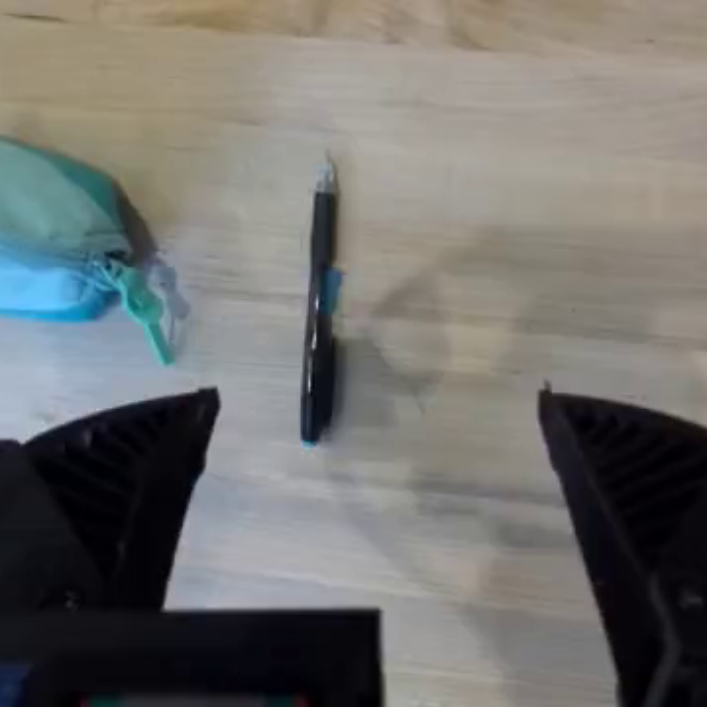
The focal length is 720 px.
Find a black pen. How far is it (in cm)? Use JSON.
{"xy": [321, 344], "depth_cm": 36.9}
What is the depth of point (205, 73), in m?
0.372
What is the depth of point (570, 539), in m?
0.371
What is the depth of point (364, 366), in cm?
37.4
